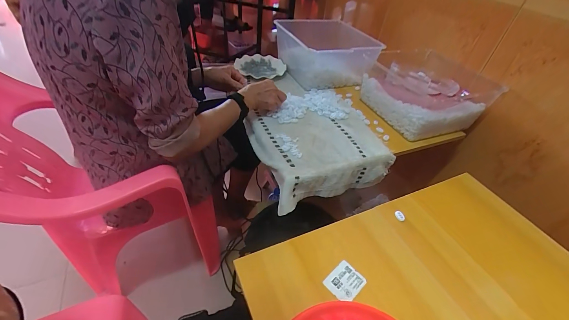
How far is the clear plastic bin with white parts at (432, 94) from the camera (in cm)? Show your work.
Edge pixels: (371, 68), (475, 121)
True span ≈ 35.5 cm
Apparent span = √((475 − 371)² + (121 − 68)²) = 117 px
Focal length ≈ 260 px
Distance from the camera = focal length × true span ÷ apparent span = 260 × 35.5 ÷ 117 = 78.9 cm
